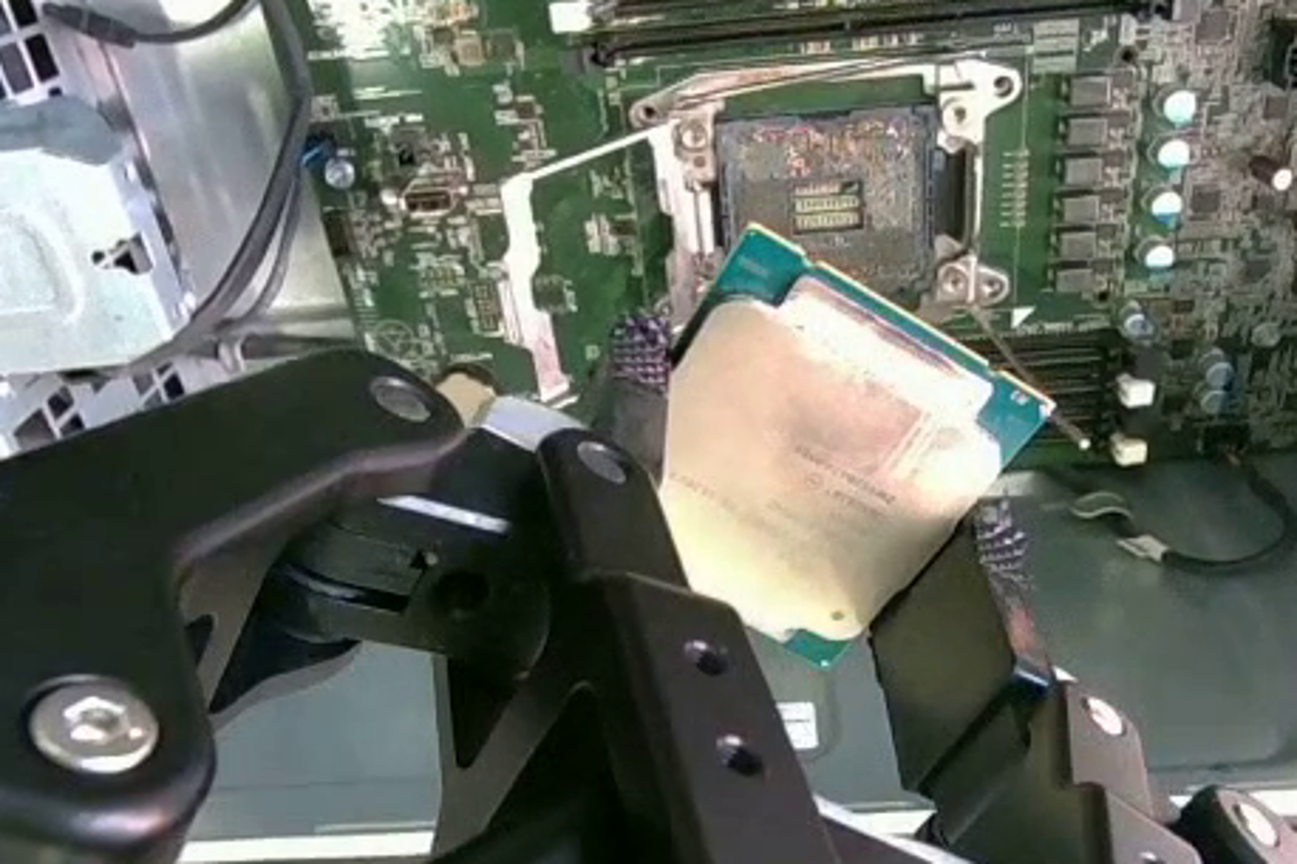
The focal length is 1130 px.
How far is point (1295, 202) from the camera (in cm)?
30.9
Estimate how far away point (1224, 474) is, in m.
0.35
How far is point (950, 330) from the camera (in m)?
0.33
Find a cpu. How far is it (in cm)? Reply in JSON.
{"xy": [845, 426], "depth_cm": 14.0}
